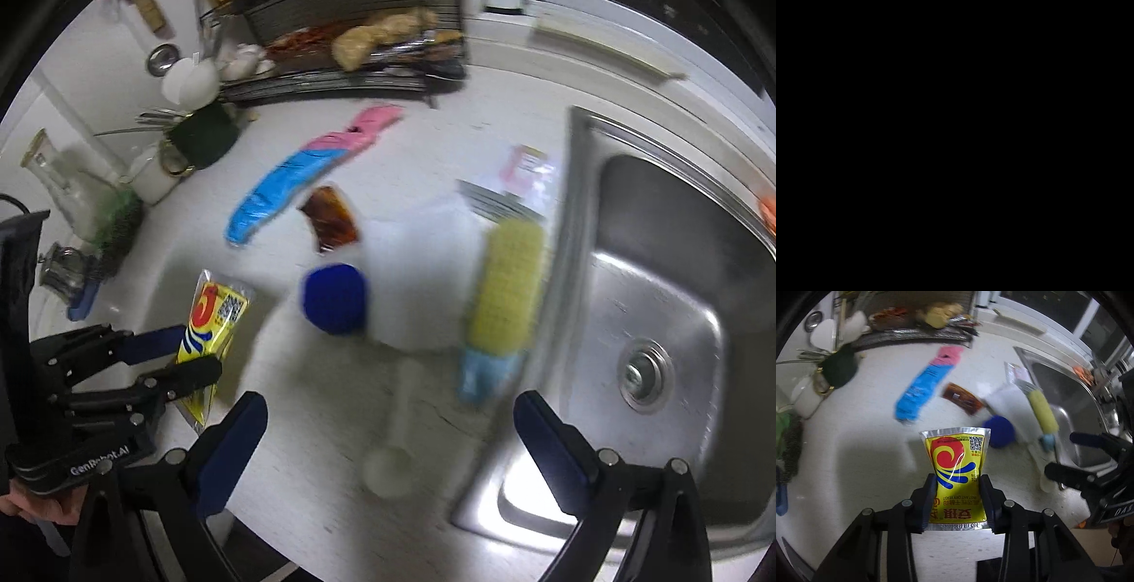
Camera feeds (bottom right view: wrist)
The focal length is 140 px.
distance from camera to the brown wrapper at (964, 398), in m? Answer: 0.213 meters
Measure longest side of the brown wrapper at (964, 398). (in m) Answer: 0.066 meters
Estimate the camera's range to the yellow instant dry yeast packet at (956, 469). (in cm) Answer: 11.4 centimeters
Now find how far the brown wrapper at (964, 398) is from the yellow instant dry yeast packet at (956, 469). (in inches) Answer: 5.4 inches
